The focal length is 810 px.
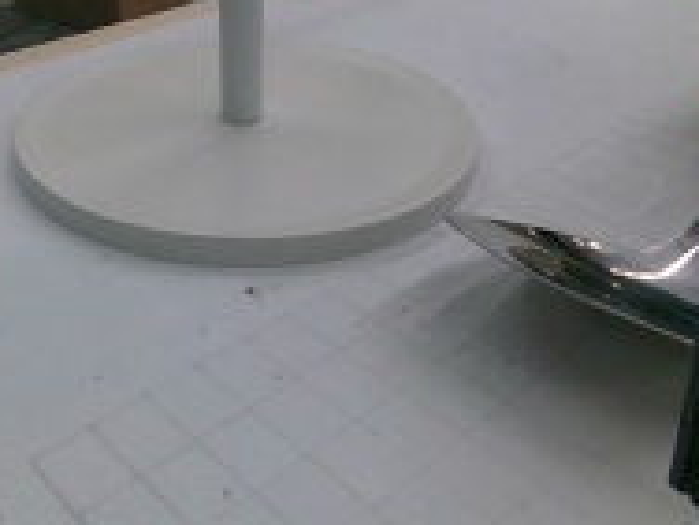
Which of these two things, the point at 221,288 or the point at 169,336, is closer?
the point at 169,336

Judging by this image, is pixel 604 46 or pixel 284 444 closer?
pixel 284 444

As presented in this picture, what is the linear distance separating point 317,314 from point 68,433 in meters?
0.094

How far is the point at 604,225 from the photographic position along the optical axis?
337 mm

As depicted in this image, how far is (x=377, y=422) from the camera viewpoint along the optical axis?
9.26 inches

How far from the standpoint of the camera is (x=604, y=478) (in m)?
0.227

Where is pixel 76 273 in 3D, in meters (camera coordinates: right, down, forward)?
(-0.099, 0.004, 0.281)

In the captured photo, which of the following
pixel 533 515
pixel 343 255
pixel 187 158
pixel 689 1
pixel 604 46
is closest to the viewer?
pixel 533 515

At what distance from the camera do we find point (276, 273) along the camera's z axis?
0.292m

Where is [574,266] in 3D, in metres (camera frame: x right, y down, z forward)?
(0.064, 0.001, 0.251)

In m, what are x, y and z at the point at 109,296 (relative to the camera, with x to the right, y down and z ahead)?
(-0.084, 0.012, 0.272)

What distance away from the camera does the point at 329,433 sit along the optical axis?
23.0cm

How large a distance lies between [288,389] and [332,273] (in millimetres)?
63

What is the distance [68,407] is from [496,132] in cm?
25.3

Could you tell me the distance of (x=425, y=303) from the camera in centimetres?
28.4

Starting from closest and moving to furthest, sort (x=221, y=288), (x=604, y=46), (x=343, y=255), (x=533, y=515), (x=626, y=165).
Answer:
(x=533, y=515)
(x=221, y=288)
(x=343, y=255)
(x=626, y=165)
(x=604, y=46)

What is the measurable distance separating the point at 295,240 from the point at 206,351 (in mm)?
59

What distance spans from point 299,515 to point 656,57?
39.4cm

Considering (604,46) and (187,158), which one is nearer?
(187,158)

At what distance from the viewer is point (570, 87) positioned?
0.455 m

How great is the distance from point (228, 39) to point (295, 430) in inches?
7.37

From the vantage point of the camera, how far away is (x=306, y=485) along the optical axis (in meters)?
0.213

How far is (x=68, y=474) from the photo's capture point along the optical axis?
20.7 cm
